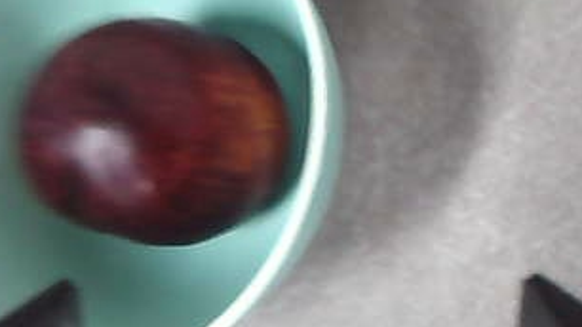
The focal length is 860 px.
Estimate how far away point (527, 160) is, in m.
0.217
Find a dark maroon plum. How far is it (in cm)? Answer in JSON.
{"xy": [153, 120], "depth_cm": 19.8}
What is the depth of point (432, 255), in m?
0.223
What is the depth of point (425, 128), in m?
0.229
